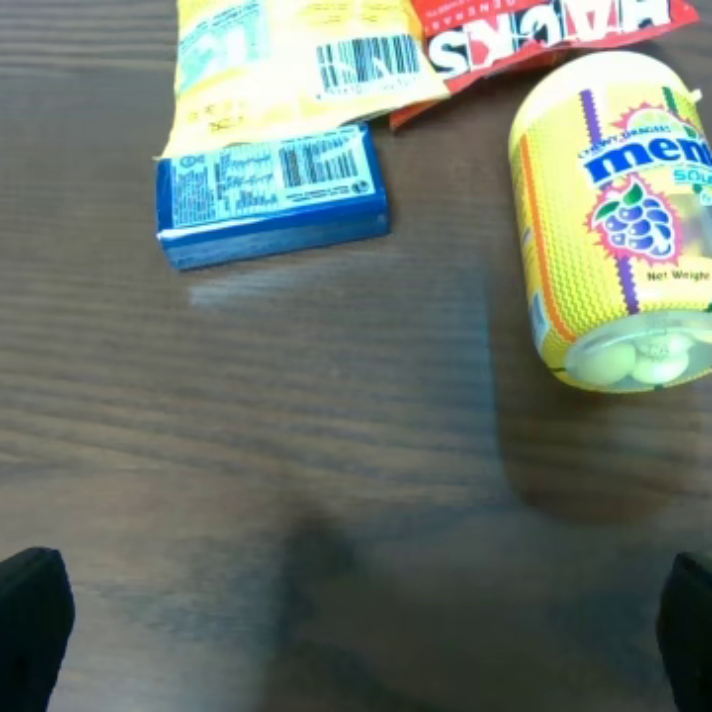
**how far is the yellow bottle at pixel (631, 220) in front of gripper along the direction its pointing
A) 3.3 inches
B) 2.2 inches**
A

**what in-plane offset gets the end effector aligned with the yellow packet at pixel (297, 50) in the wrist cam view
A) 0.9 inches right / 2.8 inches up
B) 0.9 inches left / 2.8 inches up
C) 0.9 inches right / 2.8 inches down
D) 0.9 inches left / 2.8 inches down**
B

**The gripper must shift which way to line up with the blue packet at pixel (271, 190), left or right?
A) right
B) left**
B

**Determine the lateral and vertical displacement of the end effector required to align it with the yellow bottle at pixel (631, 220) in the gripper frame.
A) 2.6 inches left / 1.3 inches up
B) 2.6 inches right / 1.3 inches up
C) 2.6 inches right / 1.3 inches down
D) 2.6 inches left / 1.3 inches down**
B

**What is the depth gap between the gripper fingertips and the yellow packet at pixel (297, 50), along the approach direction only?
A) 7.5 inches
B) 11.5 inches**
A

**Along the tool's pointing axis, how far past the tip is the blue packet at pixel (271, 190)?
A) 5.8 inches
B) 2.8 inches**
A

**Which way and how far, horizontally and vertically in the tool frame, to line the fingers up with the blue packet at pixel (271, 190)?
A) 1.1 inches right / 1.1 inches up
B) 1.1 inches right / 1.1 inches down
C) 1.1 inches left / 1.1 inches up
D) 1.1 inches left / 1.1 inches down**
C

